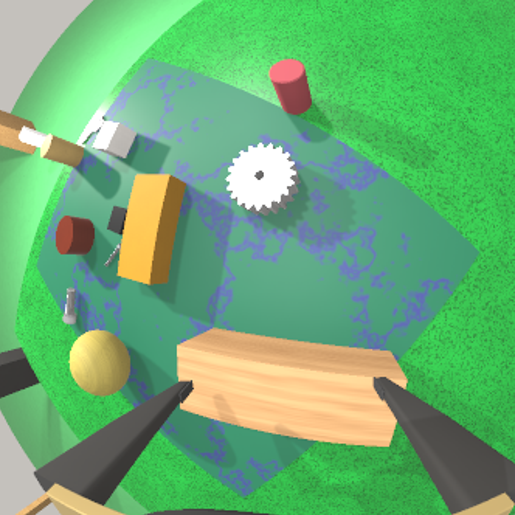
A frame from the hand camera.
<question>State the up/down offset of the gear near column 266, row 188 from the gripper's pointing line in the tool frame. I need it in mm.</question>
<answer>up: 120</answer>
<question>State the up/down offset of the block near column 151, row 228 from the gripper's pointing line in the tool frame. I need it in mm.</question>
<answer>up: 96</answer>
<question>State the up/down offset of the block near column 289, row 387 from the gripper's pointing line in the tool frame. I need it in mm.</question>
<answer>down: 6</answer>
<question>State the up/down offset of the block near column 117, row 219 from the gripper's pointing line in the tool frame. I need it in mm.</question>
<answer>up: 111</answer>
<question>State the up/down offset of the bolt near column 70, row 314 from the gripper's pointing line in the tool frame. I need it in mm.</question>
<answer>up: 12</answer>
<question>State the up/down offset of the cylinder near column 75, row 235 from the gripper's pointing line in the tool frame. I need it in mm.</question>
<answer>up: 102</answer>
